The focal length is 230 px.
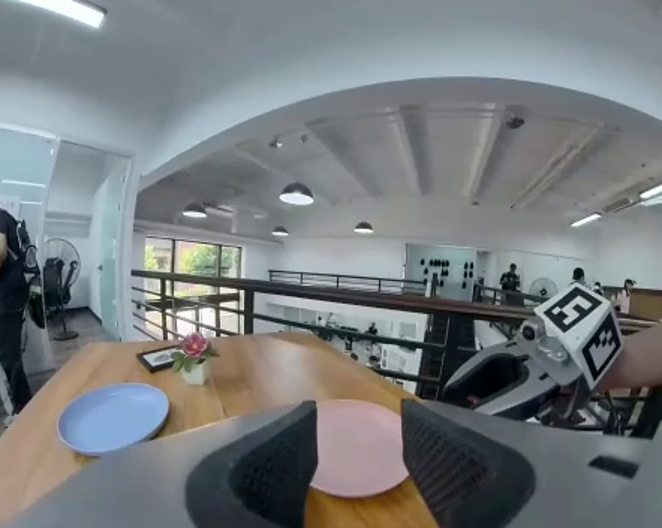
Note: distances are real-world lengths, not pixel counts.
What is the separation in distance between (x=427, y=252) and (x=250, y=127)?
22.537ft

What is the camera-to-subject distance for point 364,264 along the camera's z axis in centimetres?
719.8

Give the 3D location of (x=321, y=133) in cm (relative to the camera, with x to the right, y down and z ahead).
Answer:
(-20.0, -227.1, 375.4)

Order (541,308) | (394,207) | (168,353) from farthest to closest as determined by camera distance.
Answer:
1. (394,207)
2. (168,353)
3. (541,308)

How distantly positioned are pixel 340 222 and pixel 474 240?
4.155m

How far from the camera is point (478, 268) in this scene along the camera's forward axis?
6.733 meters

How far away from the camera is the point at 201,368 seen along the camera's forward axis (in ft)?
1.695

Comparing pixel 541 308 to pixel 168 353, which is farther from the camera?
pixel 168 353

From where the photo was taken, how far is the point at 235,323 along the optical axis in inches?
268.51

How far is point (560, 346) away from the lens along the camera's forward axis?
146mm

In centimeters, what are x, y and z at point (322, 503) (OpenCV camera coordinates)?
(-2.2, 34.0, 21.9)

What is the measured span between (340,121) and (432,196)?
398.7 cm

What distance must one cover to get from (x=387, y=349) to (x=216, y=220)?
5.673 metres

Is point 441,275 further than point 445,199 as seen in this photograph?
Yes

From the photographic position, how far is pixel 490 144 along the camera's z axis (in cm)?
310.0

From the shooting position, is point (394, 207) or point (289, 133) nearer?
point (289, 133)

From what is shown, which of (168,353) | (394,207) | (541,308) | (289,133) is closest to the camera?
(541,308)

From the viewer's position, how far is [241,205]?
562.3 cm

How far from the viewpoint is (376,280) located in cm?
709.5

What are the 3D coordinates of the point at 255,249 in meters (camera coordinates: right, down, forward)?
(-2.732, -0.570, 8.129)

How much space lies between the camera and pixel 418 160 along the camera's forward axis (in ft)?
14.933

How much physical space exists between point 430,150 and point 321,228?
4195 mm

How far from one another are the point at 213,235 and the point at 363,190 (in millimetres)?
4249
